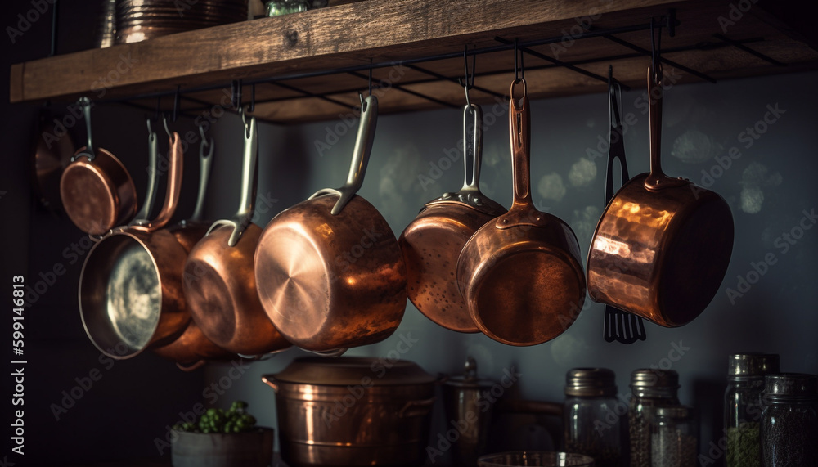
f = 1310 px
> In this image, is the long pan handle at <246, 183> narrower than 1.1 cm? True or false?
false
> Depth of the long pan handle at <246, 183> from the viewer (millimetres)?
about 1793 mm
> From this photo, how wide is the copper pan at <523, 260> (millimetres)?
about 143 mm
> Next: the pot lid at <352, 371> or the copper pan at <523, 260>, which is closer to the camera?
the copper pan
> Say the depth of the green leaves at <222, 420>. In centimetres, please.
about 192.1 cm
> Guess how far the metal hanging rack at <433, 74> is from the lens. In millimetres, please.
about 1713 mm
